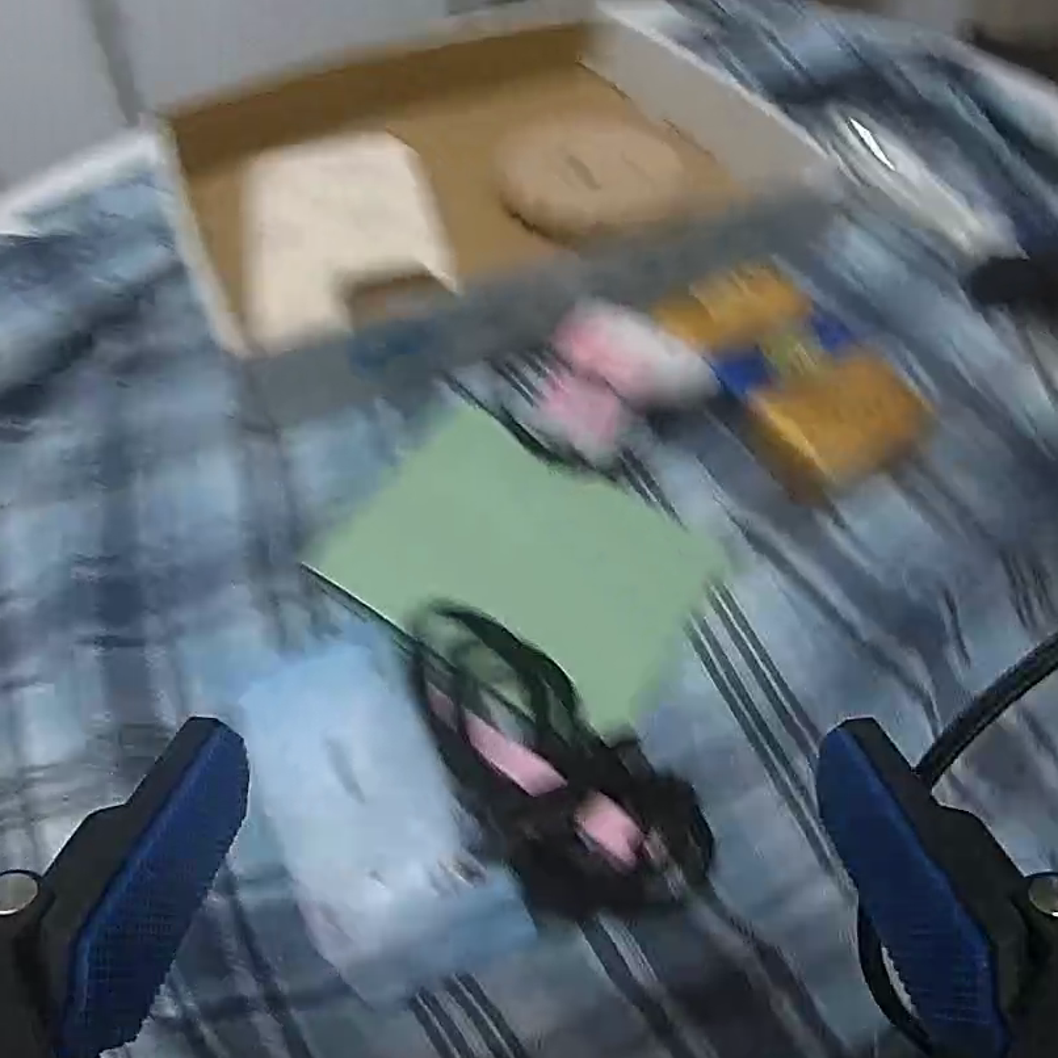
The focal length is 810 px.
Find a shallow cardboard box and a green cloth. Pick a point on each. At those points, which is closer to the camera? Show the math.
Shallow cardboard box: at (470, 84), depth: about 37.0 cm
Green cloth: at (601, 582), depth: about 21.4 cm
Comparison: 21.4 < 37.0
Answer: green cloth
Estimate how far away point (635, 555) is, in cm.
22.0
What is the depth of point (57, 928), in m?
0.06
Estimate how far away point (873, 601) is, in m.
0.21
